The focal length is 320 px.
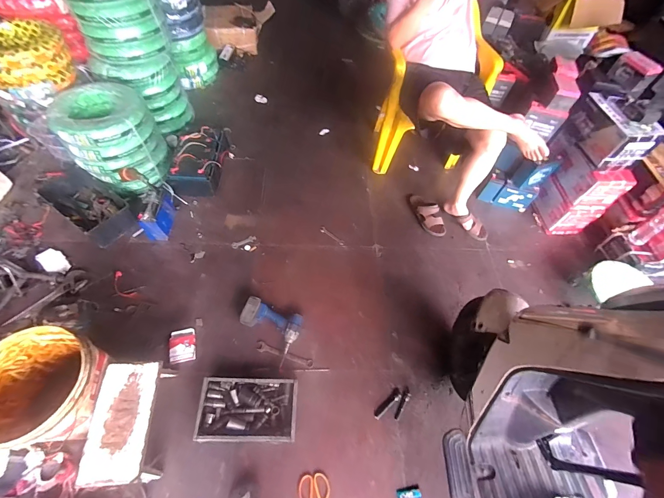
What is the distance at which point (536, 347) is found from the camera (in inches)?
26.81

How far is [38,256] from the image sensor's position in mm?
1562

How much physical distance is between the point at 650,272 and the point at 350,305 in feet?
4.61

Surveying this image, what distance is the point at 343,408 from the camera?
1.20m

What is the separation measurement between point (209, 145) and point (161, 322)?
954 millimetres

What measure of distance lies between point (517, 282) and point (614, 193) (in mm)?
606

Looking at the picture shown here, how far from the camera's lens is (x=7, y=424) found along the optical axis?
3.148 ft

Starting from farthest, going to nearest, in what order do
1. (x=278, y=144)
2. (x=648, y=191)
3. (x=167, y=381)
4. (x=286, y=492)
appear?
(x=278, y=144), (x=648, y=191), (x=167, y=381), (x=286, y=492)

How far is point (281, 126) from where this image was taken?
2.08m

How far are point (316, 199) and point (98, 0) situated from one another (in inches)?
50.58

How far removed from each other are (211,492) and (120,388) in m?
0.46

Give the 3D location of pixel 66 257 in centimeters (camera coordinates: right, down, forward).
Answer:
(-137.3, 4.2, 164.0)

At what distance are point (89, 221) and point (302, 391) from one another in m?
1.45

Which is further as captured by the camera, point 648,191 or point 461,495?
point 648,191

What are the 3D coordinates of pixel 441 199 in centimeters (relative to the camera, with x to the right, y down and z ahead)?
(69.3, -31.7, 201.6)

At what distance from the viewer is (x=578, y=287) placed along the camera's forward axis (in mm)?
1532

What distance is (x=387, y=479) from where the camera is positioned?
1.11m

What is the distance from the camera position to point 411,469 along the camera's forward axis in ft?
3.72

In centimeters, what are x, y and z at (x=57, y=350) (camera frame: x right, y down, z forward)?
(-99.7, 36.8, 115.4)

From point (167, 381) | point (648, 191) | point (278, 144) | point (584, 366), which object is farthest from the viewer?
point (278, 144)

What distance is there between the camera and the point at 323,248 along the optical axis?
1.64 metres

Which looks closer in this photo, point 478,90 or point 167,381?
point 167,381

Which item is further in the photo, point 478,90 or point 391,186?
point 391,186
